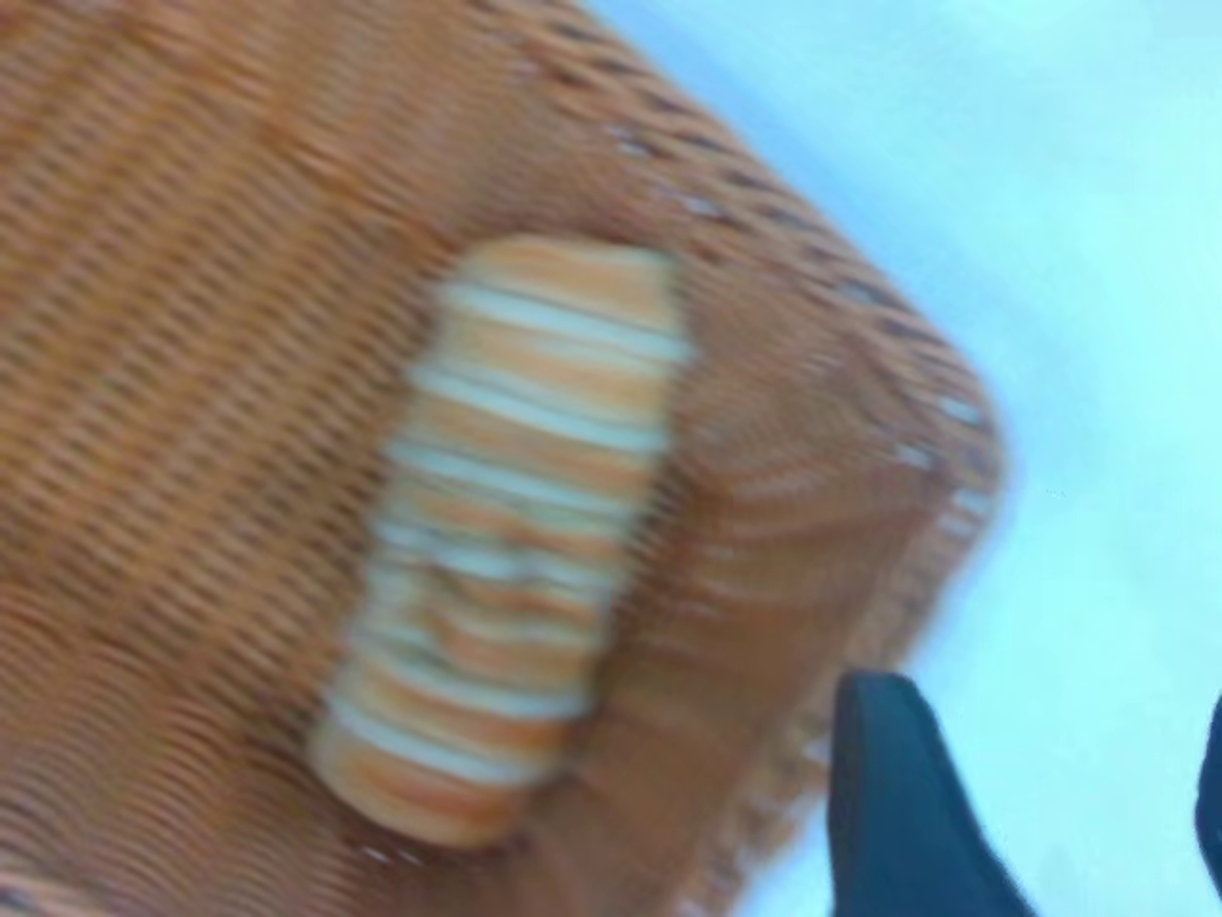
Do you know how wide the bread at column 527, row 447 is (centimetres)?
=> approximately 6.1 centimetres
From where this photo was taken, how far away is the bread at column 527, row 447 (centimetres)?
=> approximately 25.6 centimetres
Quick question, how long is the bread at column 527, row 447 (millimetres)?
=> approximately 142 millimetres
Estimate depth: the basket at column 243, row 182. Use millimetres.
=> approximately 298 millimetres
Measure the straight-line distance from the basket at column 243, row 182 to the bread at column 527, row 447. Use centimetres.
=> approximately 11.0 centimetres
